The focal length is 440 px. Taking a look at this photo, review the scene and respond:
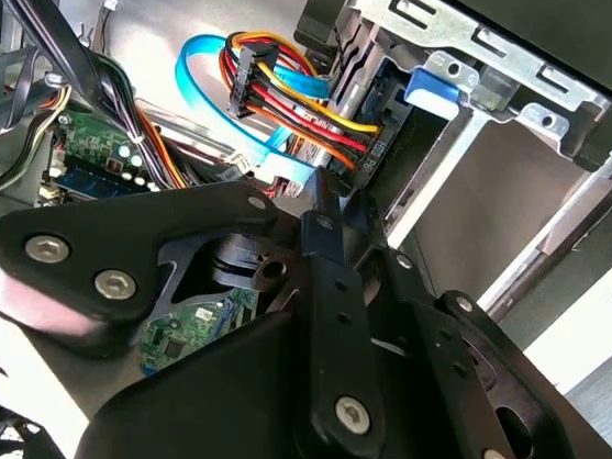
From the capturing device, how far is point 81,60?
0.173 meters

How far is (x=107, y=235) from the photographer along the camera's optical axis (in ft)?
0.257

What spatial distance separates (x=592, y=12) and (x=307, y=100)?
0.079 m

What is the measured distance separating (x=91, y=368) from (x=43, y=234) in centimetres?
2.4

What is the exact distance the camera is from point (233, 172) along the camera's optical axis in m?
0.264

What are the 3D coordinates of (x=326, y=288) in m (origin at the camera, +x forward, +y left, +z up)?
(0.089, -0.004, -0.012)

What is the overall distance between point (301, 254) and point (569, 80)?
0.296 ft

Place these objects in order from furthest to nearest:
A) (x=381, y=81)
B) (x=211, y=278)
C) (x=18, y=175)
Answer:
(x=18, y=175) > (x=381, y=81) > (x=211, y=278)

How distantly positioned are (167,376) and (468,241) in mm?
195

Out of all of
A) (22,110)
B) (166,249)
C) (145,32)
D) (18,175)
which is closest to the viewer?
(166,249)

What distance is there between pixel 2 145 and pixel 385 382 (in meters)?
0.333

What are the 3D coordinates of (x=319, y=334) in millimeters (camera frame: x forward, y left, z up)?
(77, -2, -18)

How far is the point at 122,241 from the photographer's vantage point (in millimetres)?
79

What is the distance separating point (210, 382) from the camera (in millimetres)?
68

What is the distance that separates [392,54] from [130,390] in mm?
124

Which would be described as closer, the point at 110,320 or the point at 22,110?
the point at 110,320

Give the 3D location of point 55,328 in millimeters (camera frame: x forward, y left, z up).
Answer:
(66, 39, -15)

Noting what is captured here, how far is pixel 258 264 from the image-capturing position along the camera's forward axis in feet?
0.360

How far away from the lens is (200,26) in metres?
0.271

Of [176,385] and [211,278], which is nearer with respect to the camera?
[176,385]

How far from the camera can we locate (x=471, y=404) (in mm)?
77

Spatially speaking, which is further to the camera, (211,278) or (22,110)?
(22,110)

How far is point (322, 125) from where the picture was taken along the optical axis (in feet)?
0.463
